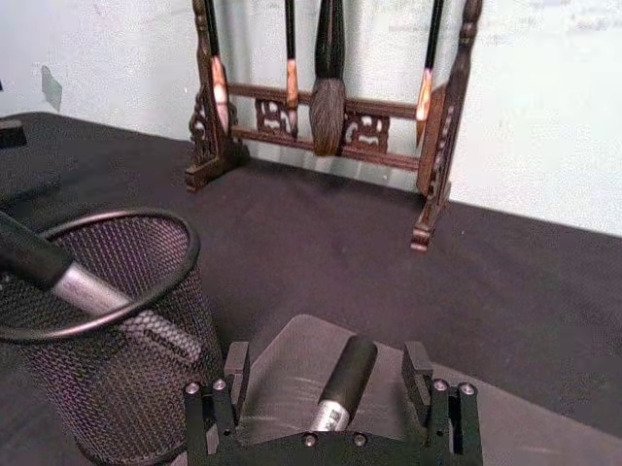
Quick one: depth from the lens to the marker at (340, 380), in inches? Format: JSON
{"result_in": 7.9}
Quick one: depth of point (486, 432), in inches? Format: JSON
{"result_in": 7.6}
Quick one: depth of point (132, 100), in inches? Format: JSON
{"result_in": 22.6}
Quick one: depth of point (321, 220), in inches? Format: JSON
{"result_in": 14.3}
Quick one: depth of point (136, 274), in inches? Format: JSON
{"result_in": 8.6}
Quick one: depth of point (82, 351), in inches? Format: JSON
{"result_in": 5.5}
